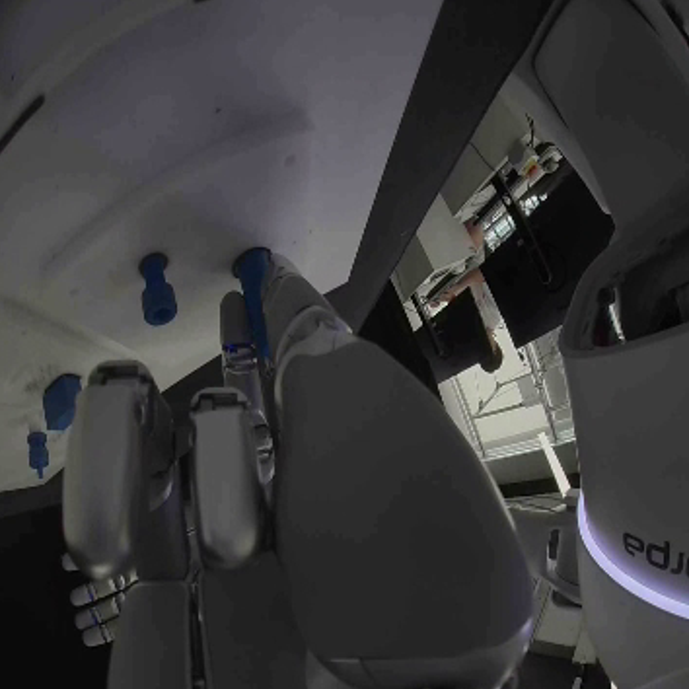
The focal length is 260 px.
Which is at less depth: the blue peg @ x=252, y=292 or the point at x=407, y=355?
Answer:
the blue peg @ x=252, y=292
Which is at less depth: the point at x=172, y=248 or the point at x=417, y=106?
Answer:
the point at x=172, y=248
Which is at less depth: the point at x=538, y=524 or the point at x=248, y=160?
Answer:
the point at x=248, y=160
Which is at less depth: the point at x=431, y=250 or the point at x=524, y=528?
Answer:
the point at x=524, y=528
